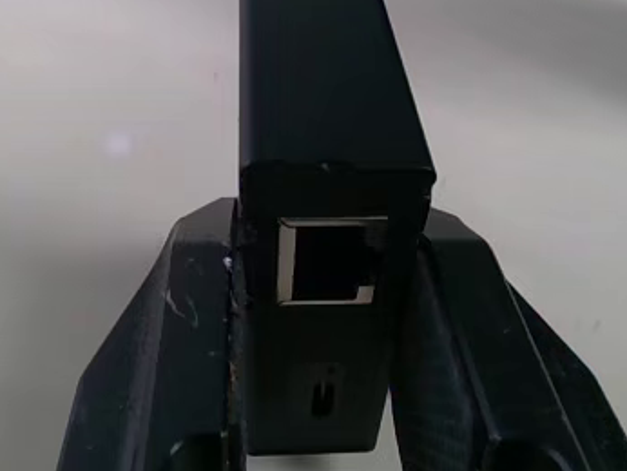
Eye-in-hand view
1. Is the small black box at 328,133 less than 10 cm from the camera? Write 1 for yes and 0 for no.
1
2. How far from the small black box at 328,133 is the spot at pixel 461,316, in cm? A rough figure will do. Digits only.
2
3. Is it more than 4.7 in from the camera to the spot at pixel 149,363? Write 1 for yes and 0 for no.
0
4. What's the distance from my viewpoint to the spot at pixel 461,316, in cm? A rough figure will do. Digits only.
7
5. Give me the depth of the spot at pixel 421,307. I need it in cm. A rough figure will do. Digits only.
8
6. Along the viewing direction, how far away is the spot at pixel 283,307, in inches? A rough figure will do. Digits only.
3
